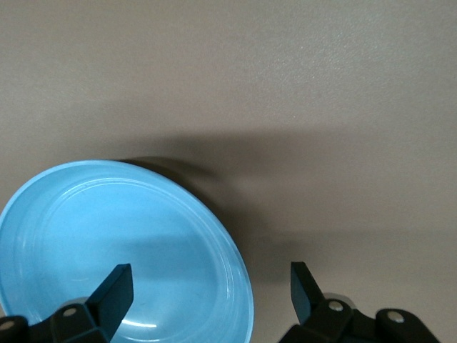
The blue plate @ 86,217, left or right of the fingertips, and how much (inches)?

left by 3.8in

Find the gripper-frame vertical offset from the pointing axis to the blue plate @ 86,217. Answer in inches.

up by 0.8in

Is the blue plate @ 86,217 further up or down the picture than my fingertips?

up

